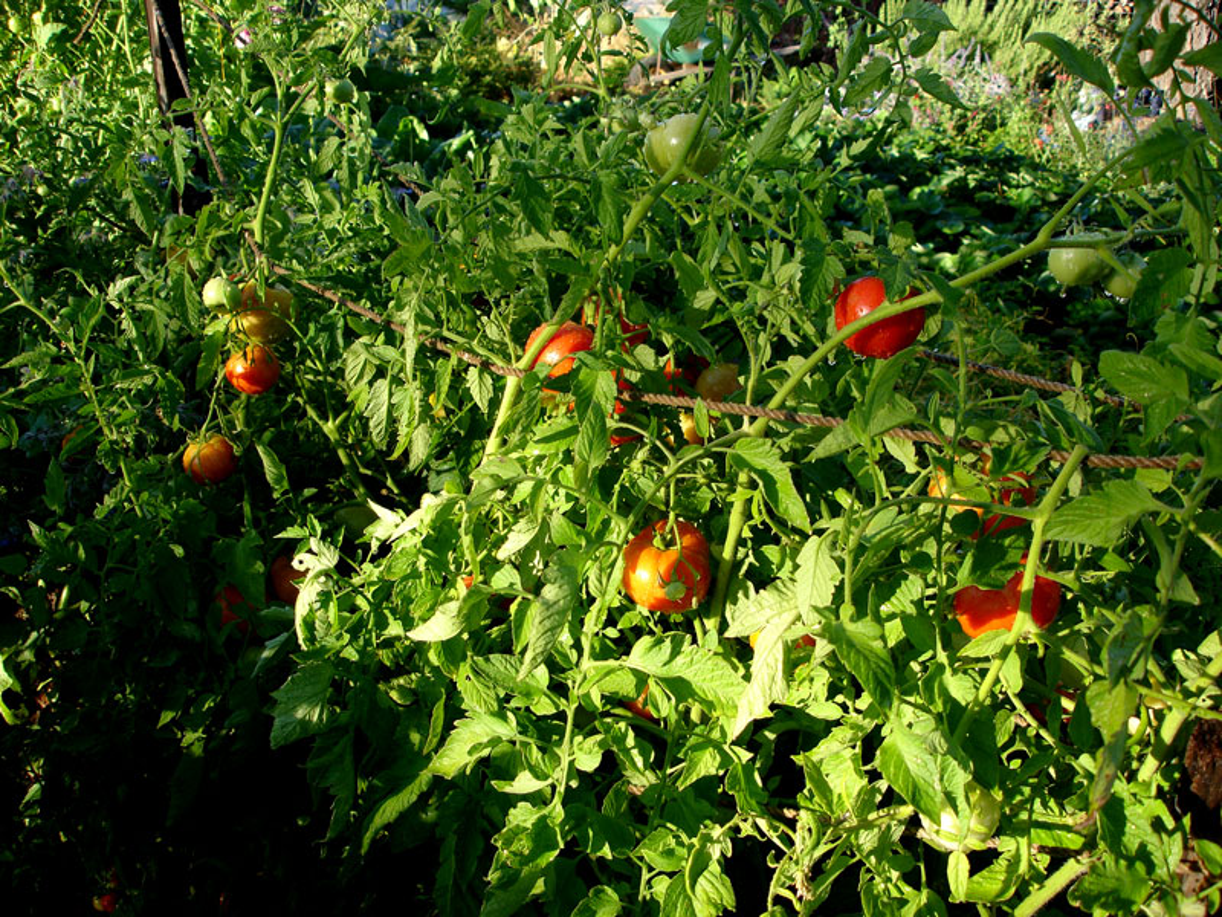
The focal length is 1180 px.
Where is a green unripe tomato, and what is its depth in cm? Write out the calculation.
Pixel: (975, 829)
Edge pixels: (929, 844), (998, 804)
Size in pixels = sqrt((998 - 929)^2 + (844 - 804)^2) = 80 px
Physical size: about 5.7 cm
Distance from the camera = focal length * physical size / size in pixels = 1180 * 5.7 / 80 = 84.1 cm
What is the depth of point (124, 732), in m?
1.19
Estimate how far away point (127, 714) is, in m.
1.21
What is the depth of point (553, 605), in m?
0.82
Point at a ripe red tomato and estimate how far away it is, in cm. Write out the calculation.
Pixel: (1005, 605)
Edge pixels: (955, 613), (1059, 596)
Size in pixels = sqrt((1059 - 955)^2 + (613 - 596)^2) = 105 px
Physical size: about 8.0 cm
Distance from the camera = focal length * physical size / size in pixels = 1180 * 8.0 / 105 = 89.9 cm
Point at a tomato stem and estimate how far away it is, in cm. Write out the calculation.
Pixel: (1025, 589)
Edge pixels: (961, 742), (1077, 445)
Size in pixels = sqrt((1077 - 961)^2 + (742 - 445)^2) = 319 px
Physical size: about 20.3 cm
Distance from the camera = focal length * physical size / size in pixels = 1180 * 20.3 / 319 = 75.1 cm
